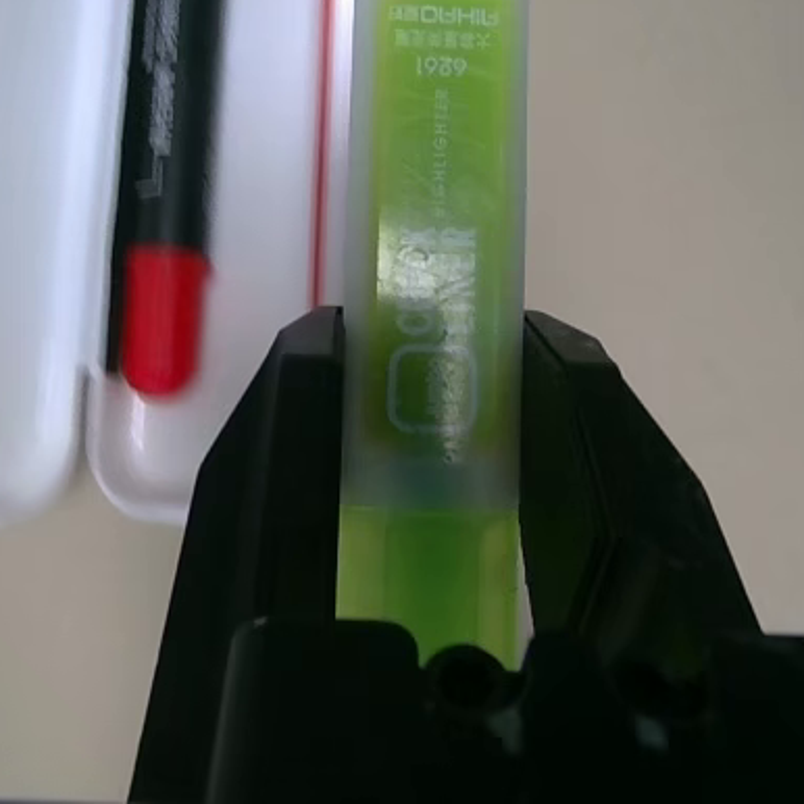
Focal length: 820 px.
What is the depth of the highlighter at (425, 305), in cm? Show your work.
Physical span ≈ 2.5 cm
Edges: (342, 305), (521, 305)
Span in the image = 521 - 342 = 179 px
Distance from the camera = focal length * physical span / span in the image = 820 * 2.5 / 179 = 11.5 cm
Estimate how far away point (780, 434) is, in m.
0.169
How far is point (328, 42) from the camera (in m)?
0.199
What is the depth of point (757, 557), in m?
0.165
